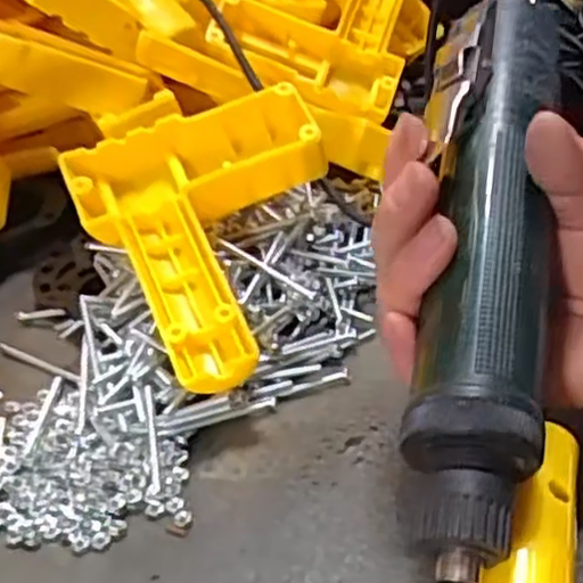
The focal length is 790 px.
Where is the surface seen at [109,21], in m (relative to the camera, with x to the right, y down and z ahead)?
(-0.092, -0.143, 0.484)

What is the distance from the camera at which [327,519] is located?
0.959ft

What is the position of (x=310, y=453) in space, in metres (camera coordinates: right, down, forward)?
(0.008, 0.067, 0.323)

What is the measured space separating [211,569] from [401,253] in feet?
0.445

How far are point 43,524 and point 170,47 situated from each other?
10.25 inches

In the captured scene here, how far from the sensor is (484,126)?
0.269 m

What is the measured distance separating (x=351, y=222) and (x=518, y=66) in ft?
0.562

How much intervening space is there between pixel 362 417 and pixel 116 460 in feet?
0.331

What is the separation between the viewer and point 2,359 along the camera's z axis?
0.411 m

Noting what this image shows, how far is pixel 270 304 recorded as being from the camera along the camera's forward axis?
391 mm

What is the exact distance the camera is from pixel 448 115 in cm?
26.5

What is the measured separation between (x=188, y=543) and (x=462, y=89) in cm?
19.1

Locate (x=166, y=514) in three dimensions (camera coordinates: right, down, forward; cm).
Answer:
(-4.7, 8.8, 31.4)

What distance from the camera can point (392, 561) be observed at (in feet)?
0.888

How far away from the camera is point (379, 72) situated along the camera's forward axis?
54.0cm

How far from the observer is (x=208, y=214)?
40.2cm

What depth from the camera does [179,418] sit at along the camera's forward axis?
345mm

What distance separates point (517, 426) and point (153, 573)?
15.6 cm
